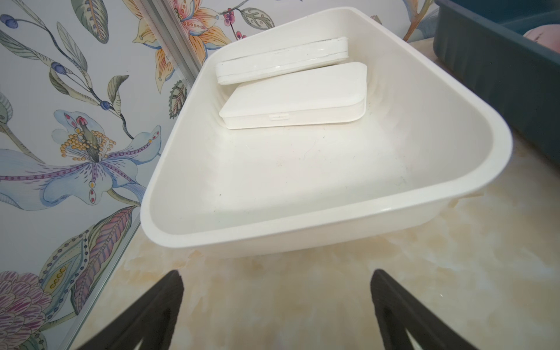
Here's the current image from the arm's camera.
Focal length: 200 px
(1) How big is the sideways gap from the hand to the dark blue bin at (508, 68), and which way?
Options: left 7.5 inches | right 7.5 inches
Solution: right 7.5 inches
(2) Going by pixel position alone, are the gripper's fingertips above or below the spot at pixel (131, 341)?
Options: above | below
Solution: above
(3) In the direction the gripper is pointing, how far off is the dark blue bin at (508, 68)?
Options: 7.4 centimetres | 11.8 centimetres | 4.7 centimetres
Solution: 11.8 centimetres
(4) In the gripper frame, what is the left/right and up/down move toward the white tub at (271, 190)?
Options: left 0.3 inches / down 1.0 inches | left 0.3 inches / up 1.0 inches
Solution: left 0.3 inches / down 1.0 inches
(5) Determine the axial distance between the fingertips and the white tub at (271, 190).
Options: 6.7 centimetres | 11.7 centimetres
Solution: 11.7 centimetres
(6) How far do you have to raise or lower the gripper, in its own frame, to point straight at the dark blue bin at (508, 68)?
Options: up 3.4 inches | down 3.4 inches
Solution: up 3.4 inches
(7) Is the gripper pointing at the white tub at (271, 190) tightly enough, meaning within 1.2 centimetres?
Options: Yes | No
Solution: No
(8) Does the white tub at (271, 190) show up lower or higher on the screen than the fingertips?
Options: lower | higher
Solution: higher
